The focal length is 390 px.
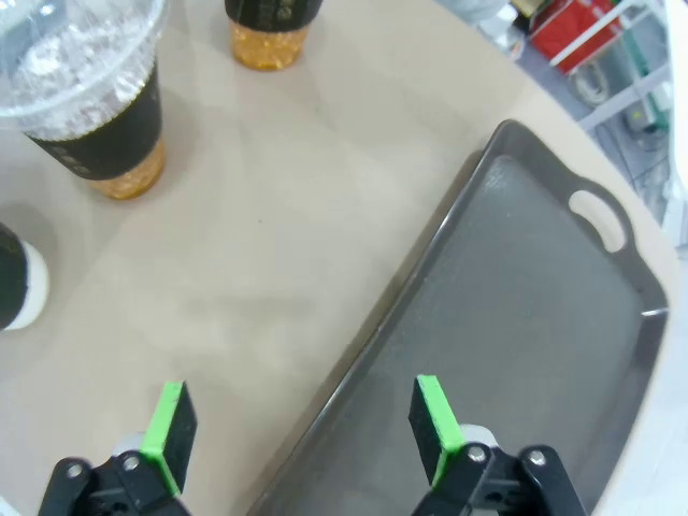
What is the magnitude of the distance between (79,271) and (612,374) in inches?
18.22

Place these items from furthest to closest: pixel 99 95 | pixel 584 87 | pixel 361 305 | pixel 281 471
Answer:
pixel 584 87
pixel 361 305
pixel 281 471
pixel 99 95

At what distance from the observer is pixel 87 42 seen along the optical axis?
0.298 feet

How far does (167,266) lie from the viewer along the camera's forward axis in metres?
0.232

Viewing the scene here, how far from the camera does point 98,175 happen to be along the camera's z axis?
0.175m

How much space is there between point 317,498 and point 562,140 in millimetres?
389

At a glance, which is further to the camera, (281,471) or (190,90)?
(190,90)

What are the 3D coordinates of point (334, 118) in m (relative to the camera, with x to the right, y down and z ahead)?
(-0.007, -0.111, 0.278)

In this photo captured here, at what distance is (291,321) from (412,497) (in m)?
0.155

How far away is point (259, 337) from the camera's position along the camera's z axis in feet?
0.789

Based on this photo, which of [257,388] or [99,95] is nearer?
[99,95]

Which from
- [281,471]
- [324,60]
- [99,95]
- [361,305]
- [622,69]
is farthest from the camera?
[622,69]

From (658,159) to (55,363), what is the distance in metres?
2.837

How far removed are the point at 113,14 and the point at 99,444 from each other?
0.242 metres

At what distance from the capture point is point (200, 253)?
0.784 ft

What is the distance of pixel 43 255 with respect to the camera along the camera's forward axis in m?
0.210

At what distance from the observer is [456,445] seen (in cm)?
9.2

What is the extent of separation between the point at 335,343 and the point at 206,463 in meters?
0.118

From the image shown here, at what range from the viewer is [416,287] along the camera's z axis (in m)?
0.266

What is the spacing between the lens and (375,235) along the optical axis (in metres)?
0.271

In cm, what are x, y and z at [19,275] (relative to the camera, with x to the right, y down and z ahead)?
(-18.4, 0.5, 16.6)

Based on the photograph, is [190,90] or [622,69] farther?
[622,69]

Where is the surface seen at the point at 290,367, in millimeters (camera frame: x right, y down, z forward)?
(-34, 63, 242)
